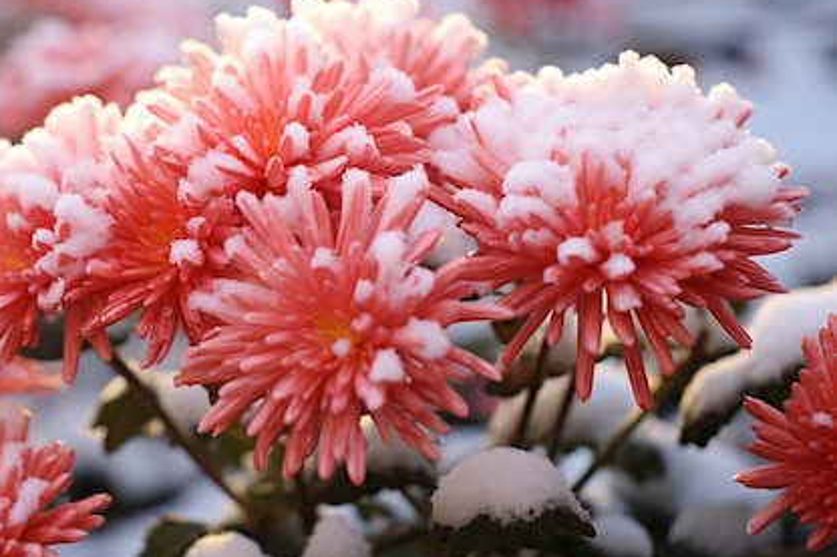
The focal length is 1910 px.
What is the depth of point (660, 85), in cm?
31.0
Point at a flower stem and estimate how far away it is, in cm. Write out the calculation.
Position in the image: (176, 431)
Opposite edges: (113, 354), (252, 517)
Apparent size = √((252 − 113)² + (517 − 354)²) = 214 px
Physical size ≈ 4.1 cm
Distance from the camera = focal length × physical size ÷ apparent size = 1910 × 4.1 ÷ 214 = 36.6 cm
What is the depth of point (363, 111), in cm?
30.4
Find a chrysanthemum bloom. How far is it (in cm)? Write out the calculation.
Position in the image: (616, 206)
Opposite edges: (435, 165), (789, 242)
Apparent size = √((789 − 435)² + (242 − 165)²) = 362 px
Physical size ≈ 5.4 cm
Distance from the camera = focal length × physical size ÷ apparent size = 1910 × 5.4 ÷ 362 = 28.5 cm
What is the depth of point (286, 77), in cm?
30.8
